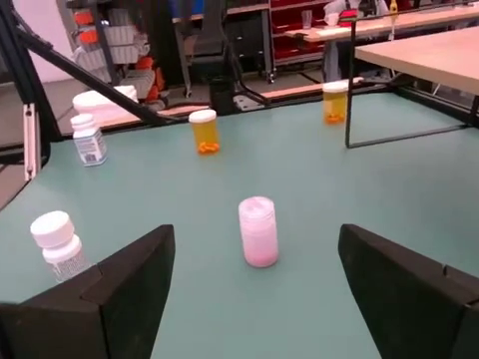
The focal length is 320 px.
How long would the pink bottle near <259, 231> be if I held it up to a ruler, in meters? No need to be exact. The estimated length of the pink bottle near <259, 231> is 0.07 meters.
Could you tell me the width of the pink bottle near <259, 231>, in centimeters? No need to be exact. To fit around the pink bottle near <259, 231>, the fingers should spread 3 centimeters.
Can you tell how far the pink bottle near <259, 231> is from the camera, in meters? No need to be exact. From where the picture was taken, the pink bottle near <259, 231> is about 0.28 meters away.
